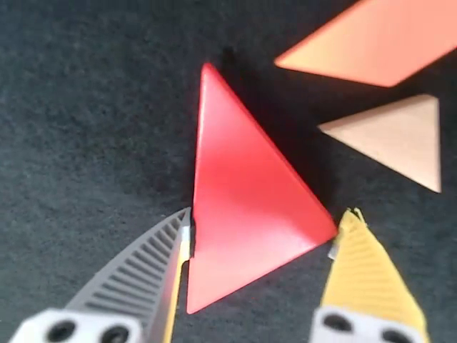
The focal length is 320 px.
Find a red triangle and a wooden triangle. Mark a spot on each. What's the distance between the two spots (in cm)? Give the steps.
Red triangle: pixel (259, 217), depth ≈ 11.6 cm
Wooden triangle: pixel (397, 133), depth ≈ 11.0 cm
Difference across the image ≈ 5.4 cm
Depth difference = 11.6 - 11.0 = 0.6 cm
Total distance = sqrt(difference across the image^2 + depth difference^2) = sqrt(5.4^2 + 0.6^2) = 5.4 cm
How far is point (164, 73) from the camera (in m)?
0.11
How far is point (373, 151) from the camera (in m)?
0.11
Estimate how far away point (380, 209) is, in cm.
12.9
